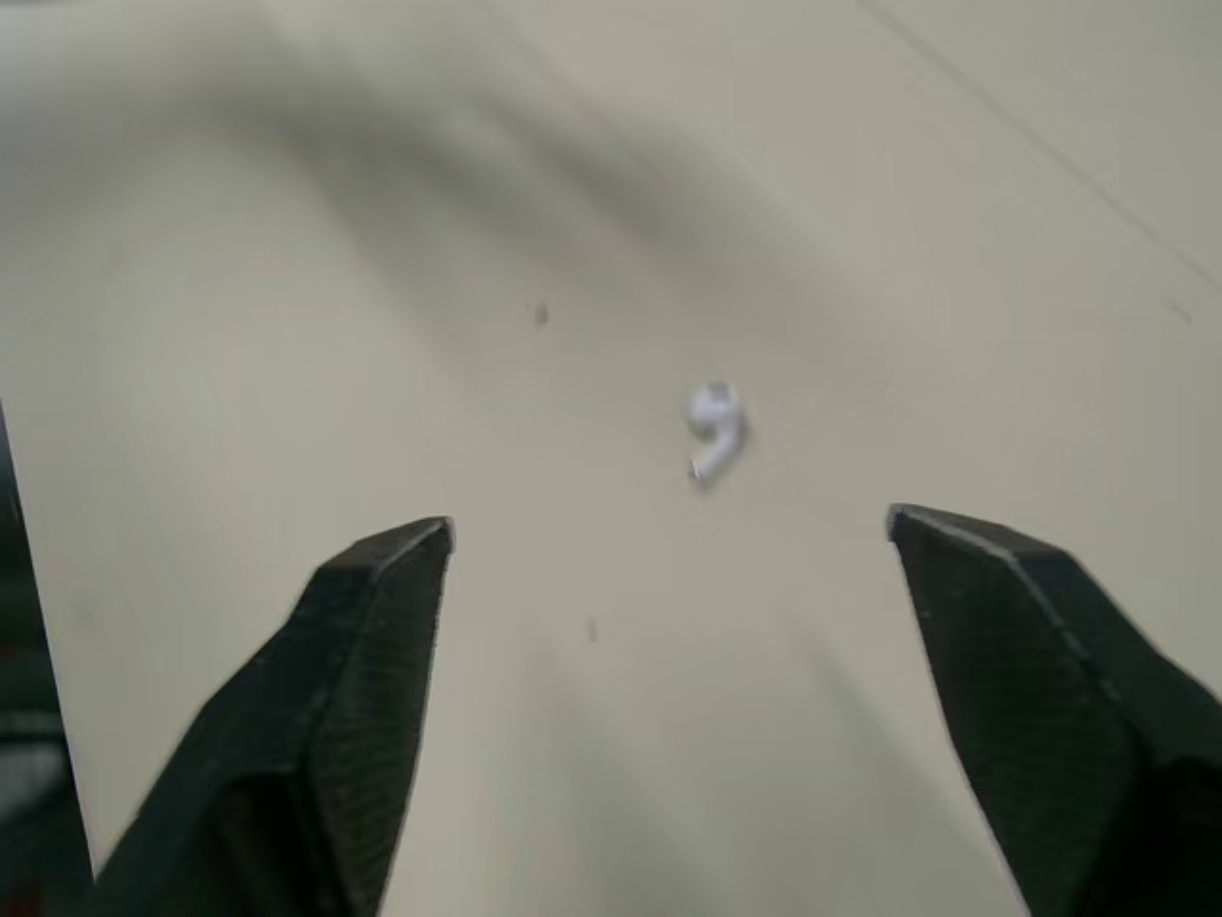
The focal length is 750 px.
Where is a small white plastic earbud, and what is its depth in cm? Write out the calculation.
Pixel: (715, 409)
Edges: (698, 435), (746, 433)
Size in the image = sqrt((746 - 698)^2 + (435 - 433)^2) = 48 px
Actual size ≈ 1.5 cm
Distance from the camera = focal length * actual size / size in the image = 750 * 1.5 / 48 = 23.4 cm
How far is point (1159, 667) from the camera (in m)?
0.063
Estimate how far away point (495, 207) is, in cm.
27.9
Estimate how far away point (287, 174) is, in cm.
28.4
